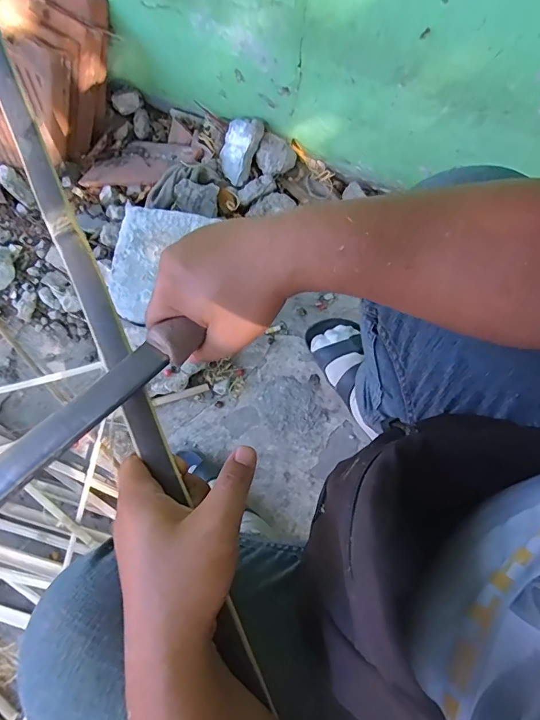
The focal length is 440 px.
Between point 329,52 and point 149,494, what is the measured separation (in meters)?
0.60

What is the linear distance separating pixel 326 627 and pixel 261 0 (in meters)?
0.69

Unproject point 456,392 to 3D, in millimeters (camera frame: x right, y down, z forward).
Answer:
(151, 27, 354)

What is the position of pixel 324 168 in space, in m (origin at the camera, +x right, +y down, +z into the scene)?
(0.101, -0.351, 0.801)

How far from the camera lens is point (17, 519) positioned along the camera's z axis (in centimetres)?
73.1

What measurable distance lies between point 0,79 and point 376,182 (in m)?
0.61

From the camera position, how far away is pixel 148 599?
23.9 cm

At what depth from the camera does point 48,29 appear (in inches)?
26.77

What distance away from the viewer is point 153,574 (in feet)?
0.80

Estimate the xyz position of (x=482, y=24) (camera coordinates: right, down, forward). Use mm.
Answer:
(231, -365, 475)

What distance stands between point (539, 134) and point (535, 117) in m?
0.03

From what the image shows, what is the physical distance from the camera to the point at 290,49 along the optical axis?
60.8 centimetres

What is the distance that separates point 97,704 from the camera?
0.854 ft

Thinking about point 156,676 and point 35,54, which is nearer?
point 156,676

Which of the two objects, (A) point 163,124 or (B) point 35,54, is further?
(A) point 163,124

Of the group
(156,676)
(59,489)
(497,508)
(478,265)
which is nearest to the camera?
(156,676)

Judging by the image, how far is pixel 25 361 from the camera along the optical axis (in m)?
0.80

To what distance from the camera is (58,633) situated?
276 mm

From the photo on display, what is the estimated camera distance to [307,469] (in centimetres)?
72.5

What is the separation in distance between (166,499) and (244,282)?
149 millimetres

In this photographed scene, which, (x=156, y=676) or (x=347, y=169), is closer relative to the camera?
(x=156, y=676)

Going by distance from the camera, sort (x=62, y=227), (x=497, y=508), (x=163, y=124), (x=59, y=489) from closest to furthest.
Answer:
(x=497, y=508), (x=62, y=227), (x=59, y=489), (x=163, y=124)

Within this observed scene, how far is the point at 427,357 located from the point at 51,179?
332mm
